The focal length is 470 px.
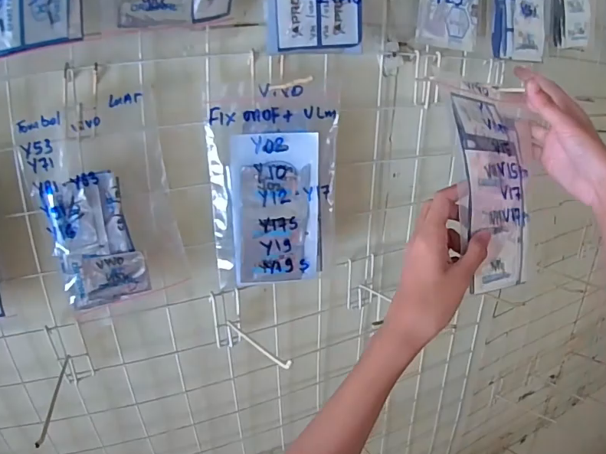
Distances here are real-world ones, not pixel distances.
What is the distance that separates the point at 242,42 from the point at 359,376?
0.977 feet

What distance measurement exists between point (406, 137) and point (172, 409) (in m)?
0.428

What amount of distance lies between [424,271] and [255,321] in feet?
0.834

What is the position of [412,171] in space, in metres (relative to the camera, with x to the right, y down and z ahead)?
(0.127, -0.065, 0.536)

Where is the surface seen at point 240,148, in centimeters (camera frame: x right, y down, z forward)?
(-5.7, -7.0, 41.5)

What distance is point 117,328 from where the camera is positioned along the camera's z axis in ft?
1.439

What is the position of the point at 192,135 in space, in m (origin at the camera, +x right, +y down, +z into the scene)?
(-0.099, -0.081, 0.406)

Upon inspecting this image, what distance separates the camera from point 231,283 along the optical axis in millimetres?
473

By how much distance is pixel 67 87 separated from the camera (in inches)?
13.54

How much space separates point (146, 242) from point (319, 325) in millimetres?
238

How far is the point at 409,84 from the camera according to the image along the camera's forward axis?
0.483m

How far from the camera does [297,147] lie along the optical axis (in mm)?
425

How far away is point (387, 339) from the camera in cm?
32.3

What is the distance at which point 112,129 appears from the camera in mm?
372

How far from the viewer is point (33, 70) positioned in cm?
34.0

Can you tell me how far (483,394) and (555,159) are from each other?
57.8 centimetres

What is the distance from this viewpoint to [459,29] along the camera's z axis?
1.486 ft

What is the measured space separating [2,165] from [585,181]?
0.491m
